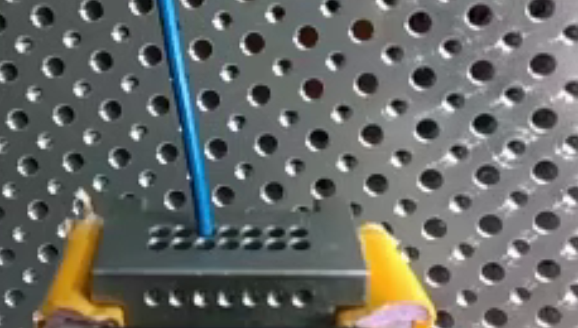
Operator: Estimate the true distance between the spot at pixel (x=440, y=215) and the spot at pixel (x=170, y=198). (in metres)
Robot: 0.107 metres
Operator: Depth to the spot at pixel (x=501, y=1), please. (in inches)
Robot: 10.7 inches
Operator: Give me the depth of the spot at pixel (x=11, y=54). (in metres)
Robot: 0.292 metres
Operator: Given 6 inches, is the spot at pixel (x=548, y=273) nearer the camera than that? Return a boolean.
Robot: False
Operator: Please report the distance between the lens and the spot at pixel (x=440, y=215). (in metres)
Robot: 0.301 metres
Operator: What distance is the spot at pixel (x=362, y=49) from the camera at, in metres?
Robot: 0.281 metres
